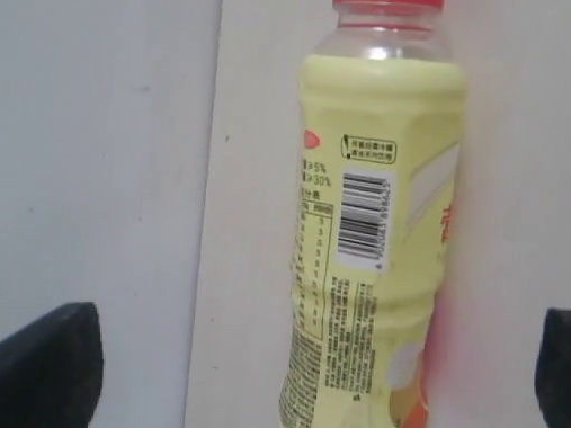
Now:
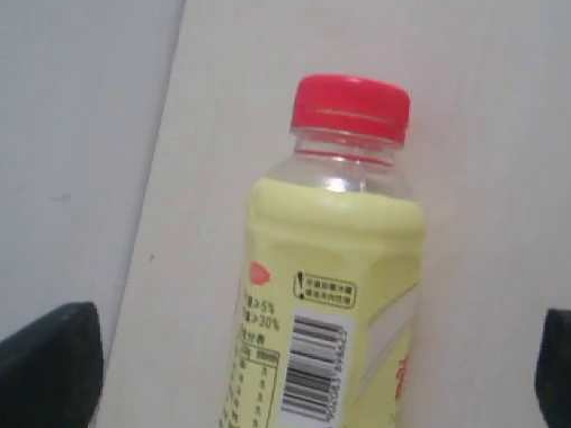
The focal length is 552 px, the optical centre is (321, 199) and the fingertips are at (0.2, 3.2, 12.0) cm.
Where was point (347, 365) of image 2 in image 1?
[391, 212]
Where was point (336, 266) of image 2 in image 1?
[377, 127]
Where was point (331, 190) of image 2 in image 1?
[370, 59]
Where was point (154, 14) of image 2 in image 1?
out of view
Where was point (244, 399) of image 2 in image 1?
[307, 244]
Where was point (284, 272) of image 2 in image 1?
[332, 136]
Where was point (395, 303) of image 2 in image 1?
[438, 157]
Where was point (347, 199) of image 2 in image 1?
[384, 66]
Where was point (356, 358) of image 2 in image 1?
[400, 206]
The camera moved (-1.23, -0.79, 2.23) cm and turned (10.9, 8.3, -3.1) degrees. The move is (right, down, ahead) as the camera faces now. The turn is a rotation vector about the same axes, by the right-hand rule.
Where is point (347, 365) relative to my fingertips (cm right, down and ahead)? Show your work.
Match in image 1: (391, 212)
Lens distortion: small
Without the rotation = (391, 212) rotated by (-10.9, -8.3, 3.1) degrees = (307, 320)
Parallax in y = 320 - 365 = -45 px
Pixels from centre = 320 - 199 = 121 px
Depth = (focal length · move down - pixels from centre · move ahead) / parallax = (552 · (-0.79) - 121 · 2.23) / (-45) = (-436.08 - 269.83) / (-45) = -705.91 / (-45) = 15.7 cm
Right of the camera = (x - centre x) · depth / focal length = (347 - 321) · 15.7 / 552 = 0.7 cm
Down from the camera = (y - centre y) · depth / focal length = (365 - 199) · 15.7 / 552 = 4.7 cm
Offset = (right, down, depth) - fingertips = (0.7, 4.7, 15.7) - (0.2, 3.2, 12.0) = (0.5, 1.5, 3.7) cm
Between the fingers? no
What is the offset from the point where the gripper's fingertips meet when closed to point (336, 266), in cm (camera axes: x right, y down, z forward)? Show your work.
Match in image 1: (377, 127)
Lens distortion: small
Without the rotation = (377, 127) rotated by (-10.9, -8.3, 3.1) degrees = (297, 234)
Parallax in x = 297 - 336 = -39 px
Pixels from centre = 297 - 321 = -24 px
Depth = (focal length · move right - pixels from centre · move ahead) / parallax = (552 · (-1.23) - (-24) · 2.23) / (-39) = (-678.96 - (-53.52)) / (-39) = -625.44 / (-39) = 16.0 cm
Right of the camera = (x - centre x) · depth / focal length = (336 - 321) · 16.0 / 552 = 0.4 cm
Down from the camera = (y - centre y) · depth / focal length = (266 - 199) · 16.0 / 552 = 1.9 cm
Offset = (right, down, depth) - fingertips = (0.4, 1.9, 16.0) - (0.2, 3.2, 12.0) = (0.2, -1.3, 4.0) cm
Between the fingers? no
